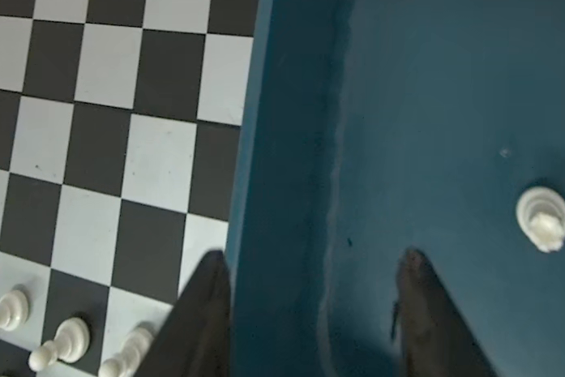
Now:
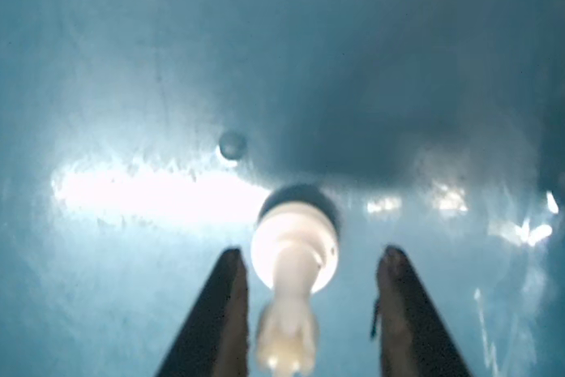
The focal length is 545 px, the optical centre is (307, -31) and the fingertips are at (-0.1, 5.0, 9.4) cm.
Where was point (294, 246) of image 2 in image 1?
[544, 202]
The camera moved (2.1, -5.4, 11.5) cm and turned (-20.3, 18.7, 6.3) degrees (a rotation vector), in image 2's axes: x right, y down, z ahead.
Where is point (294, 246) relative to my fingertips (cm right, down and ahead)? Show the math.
Same point in image 1: (544, 202)
Lens distortion: small
Without the rotation = (544, 202) rotated by (20.3, -18.7, -6.3) degrees = (353, -28)
Disparity in y = -28 - 246 = -274 px
Pixels from centre = -28 - (-31) = 3 px
Depth = (focal length * move down - pixels from centre * move ahead) / disparity = (545 * (-5.4) - 3 * 11.5) / (-274) = (-2943 - 34.5) / (-274) = -2977.5 / (-274) = 10.9 cm
Right of the camera: about -0.3 cm
Down from the camera: about 5.2 cm
From the fingertips = (right, down, depth) - fingertips = (-0.3, 5.2, 10.9) - (-0.1, 5.0, 9.4) = (-0.2, 0.2, 1.5) cm
Between the fingers? maybe
